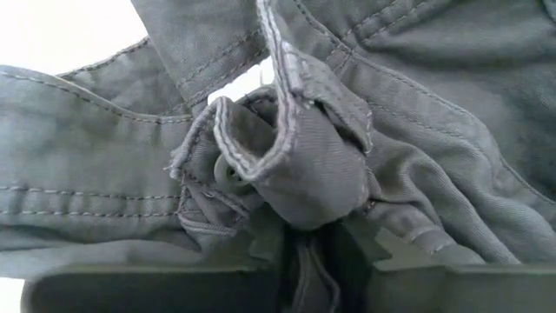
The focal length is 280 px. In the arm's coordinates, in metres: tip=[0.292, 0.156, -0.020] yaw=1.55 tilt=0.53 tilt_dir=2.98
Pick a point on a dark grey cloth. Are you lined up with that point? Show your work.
Dark grey cloth: at (295, 165)
Where the gripper would land: (304, 203)
Error right in the picture ≈ -0.010 m
Error up in the picture ≈ 0.010 m
Picture right, in the arm's axes = (cos(yaw), sin(yaw)) = (cos(1.55), sin(1.55)) = (0.021, 1.000)
Picture up, in the arm's axes = (-sin(yaw), cos(yaw)) = (-1.000, 0.021)
Move = error right × picture right + error up × picture up = -0.010 × (0.021, 1.000) + 0.010 × (-1.000, 0.021) = (-0.010, -0.010) m
New position = tip + move = (0.292, 0.156) + (-0.010, -0.010) = (0.282, 0.146) m
Distance to move = √((-0.010)² + (-0.010)²) = 0.014 m
Lined up (within 0.02 m)? 0.014 < 0.02, so yes
